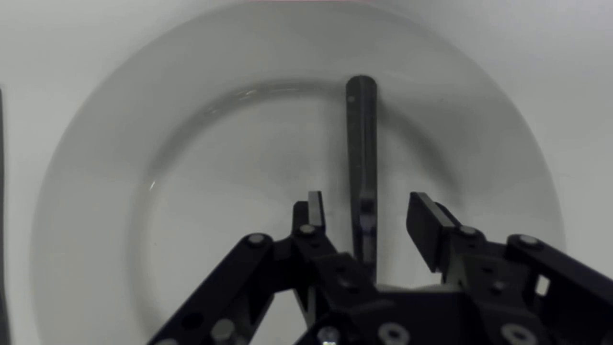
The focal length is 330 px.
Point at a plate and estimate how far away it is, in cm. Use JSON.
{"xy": [203, 140], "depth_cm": 18.0}
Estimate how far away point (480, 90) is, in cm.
16.5
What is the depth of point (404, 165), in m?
0.179
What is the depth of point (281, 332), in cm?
17.3
